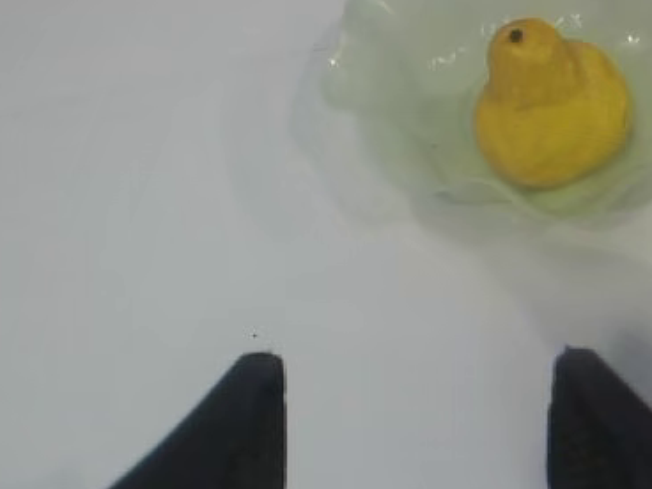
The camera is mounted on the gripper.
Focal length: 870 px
[request] How far do you reckon point (259, 277) is from the yellow pear located at (550, 107)? Give it in cm.
[reply] ~16.0 cm
[request] How far do you reckon point (459, 270) is from point (605, 351)? Give it in cm.
[reply] ~7.6 cm
[request] How far do you reckon point (314, 479) is from point (401, 174)? Give it in cm.
[reply] ~13.8 cm
[request] How far do you reckon point (390, 463) is from point (2, 133)? Give it in cm.
[reply] ~30.9 cm
[request] What distance is the yellow pear located at (550, 107) from the camera at? Give it in cm.
[reply] ~37.9 cm
